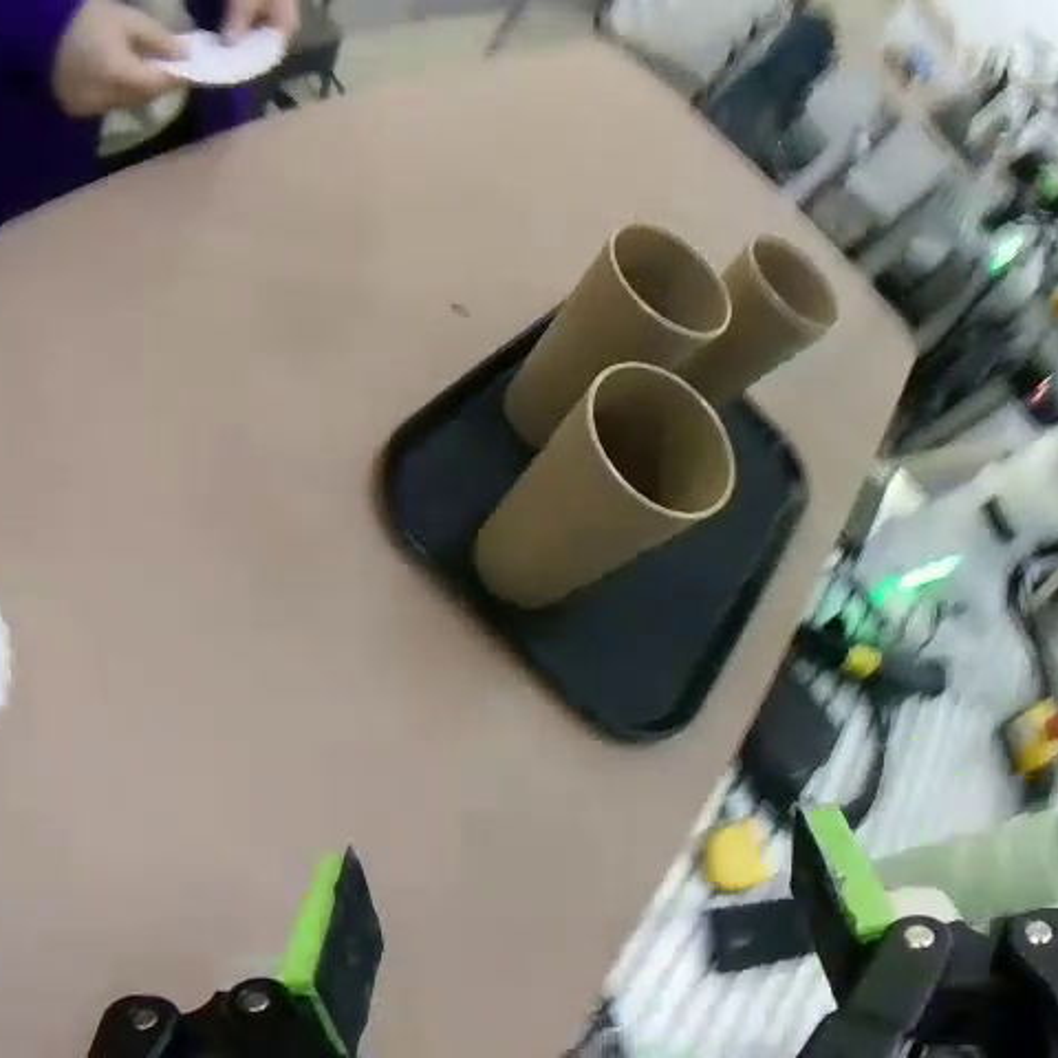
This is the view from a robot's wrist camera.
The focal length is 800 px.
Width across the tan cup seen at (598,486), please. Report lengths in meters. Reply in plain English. A grasp on the tan cup seen at (598,486) requires a jaw opening of about 0.071 m.
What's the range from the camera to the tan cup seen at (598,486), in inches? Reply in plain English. The estimated depth of the tan cup seen at (598,486) from the camera is 13.8 in.
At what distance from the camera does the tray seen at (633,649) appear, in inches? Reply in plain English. The tray seen at (633,649) has a depth from the camera of 20.5 in.
